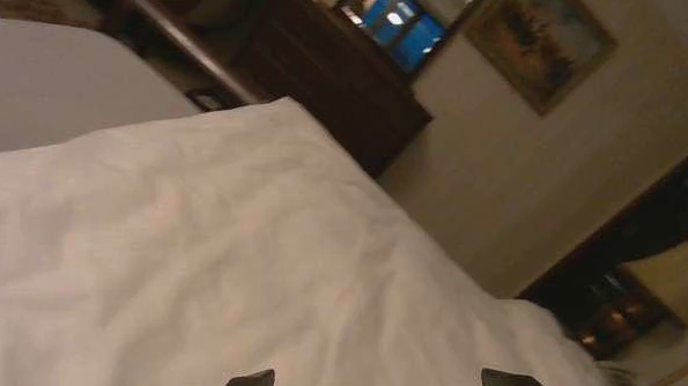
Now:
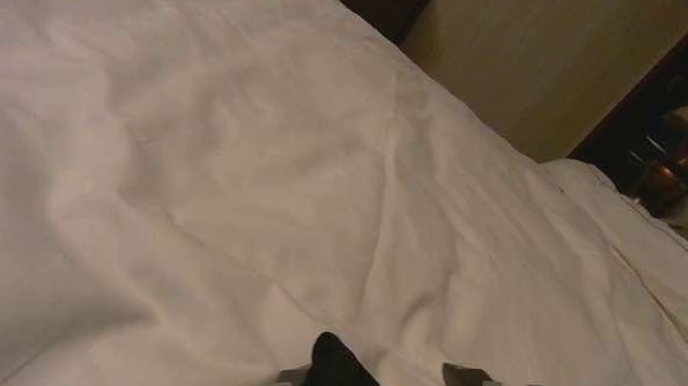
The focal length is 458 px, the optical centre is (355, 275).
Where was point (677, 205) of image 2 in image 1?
[622, 350]
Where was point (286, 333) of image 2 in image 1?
out of view
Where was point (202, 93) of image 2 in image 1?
[178, 293]
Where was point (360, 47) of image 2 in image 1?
[340, 199]
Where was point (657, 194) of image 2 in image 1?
[608, 336]
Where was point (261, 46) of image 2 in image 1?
[245, 218]
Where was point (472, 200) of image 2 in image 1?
[408, 370]
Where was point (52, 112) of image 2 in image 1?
[49, 340]
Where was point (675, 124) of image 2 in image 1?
[627, 275]
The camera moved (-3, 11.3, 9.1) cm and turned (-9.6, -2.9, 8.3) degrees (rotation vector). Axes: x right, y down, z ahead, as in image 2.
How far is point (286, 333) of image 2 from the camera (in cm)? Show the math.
Match in image 1: out of view, so can't triangulate
Depth by eye ≈ 23.5 cm
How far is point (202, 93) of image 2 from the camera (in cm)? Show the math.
Match in image 1: (178, 293)
Lens distortion: small
Without the rotation = (178, 293) rotated by (9.6, 2.9, -8.3) degrees = (203, 240)
Parallax in y = 240 - 93 = 147 px
Pixels from centre = 240 - 275 = -35 px
Depth = (focal length × move down - pixels from centre × move ahead) / parallax = (458 × 11.3 - (-35) × 9.1) / 147 = (5175.4 - (-318.5)) / 147 = 5493.9 / 147 = 37.4 cm
